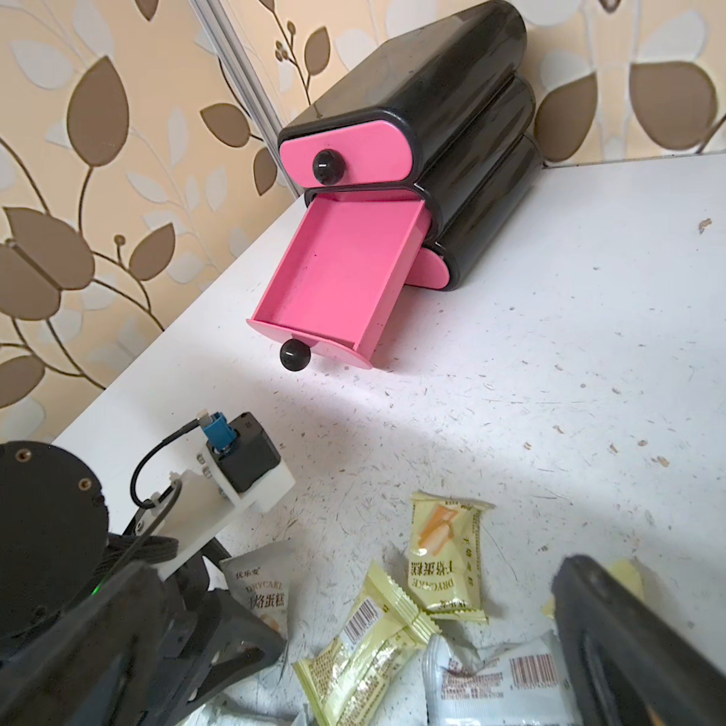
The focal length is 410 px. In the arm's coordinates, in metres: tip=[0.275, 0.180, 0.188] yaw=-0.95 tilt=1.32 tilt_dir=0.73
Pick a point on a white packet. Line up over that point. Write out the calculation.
White packet: pixel (504, 689)
Going straight down, the gripper lands at: (500, 723)
Offset right in the image ≈ 0.008 m
Offset up in the image ≈ 0.009 m
Image right, in the arm's axes = (cos(yaw), sin(yaw)) = (cos(-0.95), sin(-0.95)) = (0.582, -0.813)
Image up, in the arm's axes = (-sin(yaw), cos(yaw)) = (0.813, 0.582)
Move = offset right × image right + offset up × image up = 0.008 × (0.582, -0.813) + 0.009 × (0.813, 0.582) = (0.012, -0.001) m
Goal = tip + move = (0.275, 0.180) + (0.012, -0.001) = (0.287, 0.179) m
Length of the move = √(0.012² + (-0.001)²) = 0.012 m
Lined up already (within 0.02 m)? 0.012 < 0.02, so yes
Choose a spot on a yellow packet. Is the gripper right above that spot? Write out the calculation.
Yellow packet: pixel (444, 533)
Going straight down, the gripper lands at: (500, 723)
Offset right in the image ≈ -0.008 m
Offset up in the image ≈ 0.083 m
Image right, in the arm's axes = (cos(yaw), sin(yaw)) = (cos(-0.95), sin(-0.95)) = (0.582, -0.813)
Image up, in the arm's axes = (-sin(yaw), cos(yaw)) = (0.813, 0.582)
Move = offset right × image right + offset up × image up = -0.008 × (0.582, -0.813) + 0.083 × (0.813, 0.582) = (0.063, 0.055) m
Goal = tip + move = (0.275, 0.180) + (0.063, 0.055) = (0.338, 0.235) m
Length of the move = √(0.063² + 0.055²) = 0.084 m
Lined up (within 0.02 m)? 0.084 ≥ 0.02, so no
